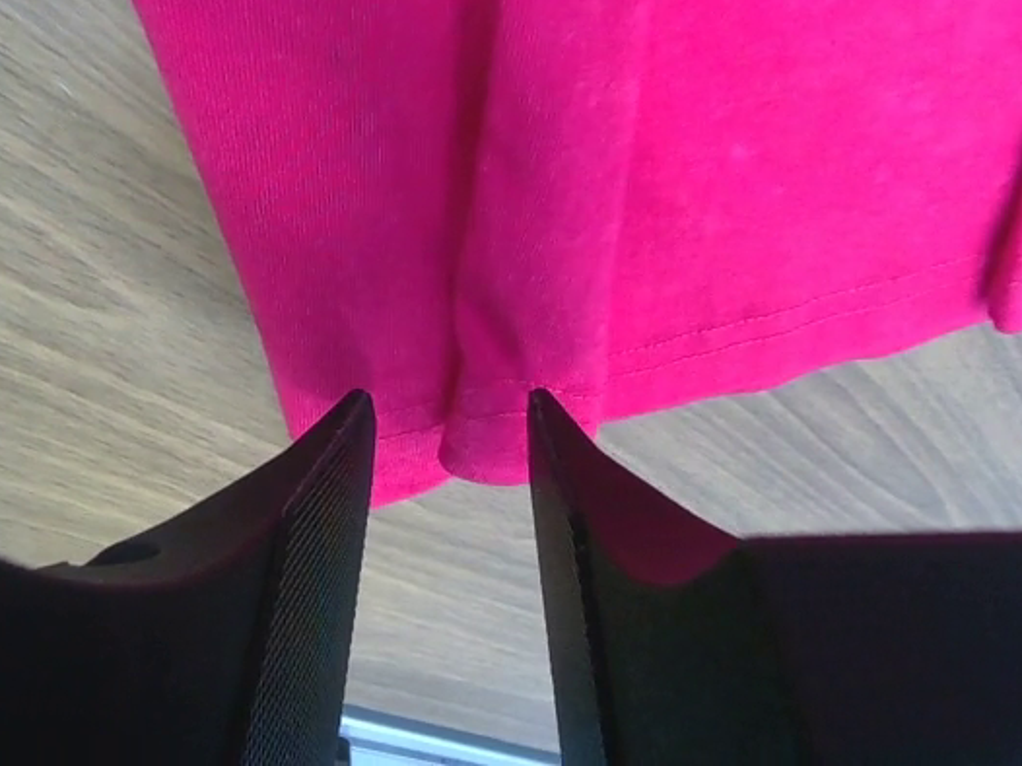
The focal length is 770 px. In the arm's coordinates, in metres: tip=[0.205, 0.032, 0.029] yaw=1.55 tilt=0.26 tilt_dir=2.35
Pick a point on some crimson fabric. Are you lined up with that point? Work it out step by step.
Crimson fabric: at (630, 123)
Going straight down, the gripper lands at: (434, 351)
Offset right in the picture ≈ 0.035 m
Offset up in the picture ≈ 0.051 m
Picture right, in the arm's axes = (cos(yaw), sin(yaw)) = (cos(1.55), sin(1.55)) = (0.021, 1.000)
Picture up, in the arm's axes = (-sin(yaw), cos(yaw)) = (-1.000, 0.021)
Move = offset right * picture right + offset up * picture up = 0.035 * (0.021, 1.000) + 0.051 * (-1.000, 0.021) = (-0.050, 0.036) m
Goal = tip + move = (0.205, 0.032) + (-0.050, 0.036) = (0.155, 0.068) m
Length of the move = sqrt((-0.050)^2 + 0.036^2) = 0.062 m
Lined up (within 0.02 m)? 0.062 >= 0.02, so no
